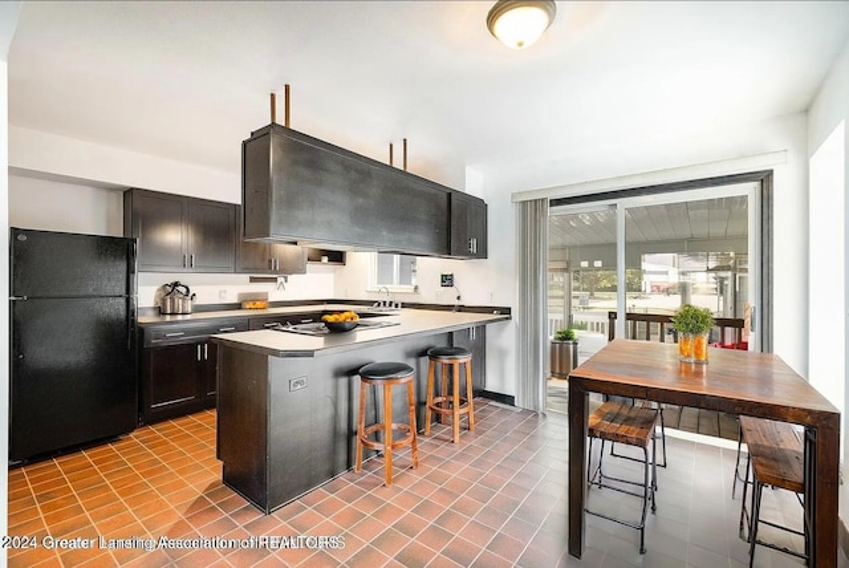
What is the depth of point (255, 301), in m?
4.863
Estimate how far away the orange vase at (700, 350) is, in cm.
212.7
